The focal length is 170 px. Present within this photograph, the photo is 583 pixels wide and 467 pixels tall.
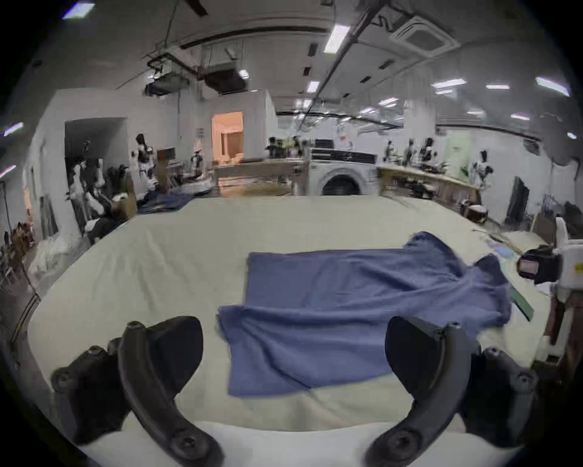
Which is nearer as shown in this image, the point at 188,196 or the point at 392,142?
the point at 188,196

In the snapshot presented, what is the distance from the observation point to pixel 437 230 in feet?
1.81

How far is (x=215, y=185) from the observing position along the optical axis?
5.256 feet

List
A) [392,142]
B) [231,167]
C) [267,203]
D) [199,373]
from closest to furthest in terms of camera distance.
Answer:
[199,373], [267,203], [231,167], [392,142]

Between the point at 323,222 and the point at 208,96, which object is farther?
the point at 208,96

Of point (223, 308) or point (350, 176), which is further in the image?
point (350, 176)

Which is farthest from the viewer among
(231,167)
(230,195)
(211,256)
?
(230,195)

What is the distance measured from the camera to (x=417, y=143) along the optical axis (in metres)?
4.58

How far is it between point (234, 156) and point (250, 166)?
16.903 feet

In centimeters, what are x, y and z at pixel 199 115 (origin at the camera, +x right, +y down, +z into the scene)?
(-318.6, -412.2, 454.1)

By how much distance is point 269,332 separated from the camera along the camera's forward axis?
230 mm

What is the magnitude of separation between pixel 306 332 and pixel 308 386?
0.276 feet

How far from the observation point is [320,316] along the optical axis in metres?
0.25

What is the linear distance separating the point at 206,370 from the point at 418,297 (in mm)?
376

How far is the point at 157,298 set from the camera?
0.864ft

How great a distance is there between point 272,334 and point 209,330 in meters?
0.10

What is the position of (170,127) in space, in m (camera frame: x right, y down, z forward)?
(-3.894, -3.432, 3.984)

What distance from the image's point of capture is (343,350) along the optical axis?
197 mm

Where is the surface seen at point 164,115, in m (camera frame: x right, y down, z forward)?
(-3.950, -3.694, 3.550)

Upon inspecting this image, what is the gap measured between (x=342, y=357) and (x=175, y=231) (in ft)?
2.02

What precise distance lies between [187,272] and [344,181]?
1344 millimetres

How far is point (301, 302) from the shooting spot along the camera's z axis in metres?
0.28

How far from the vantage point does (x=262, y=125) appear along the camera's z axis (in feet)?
16.99
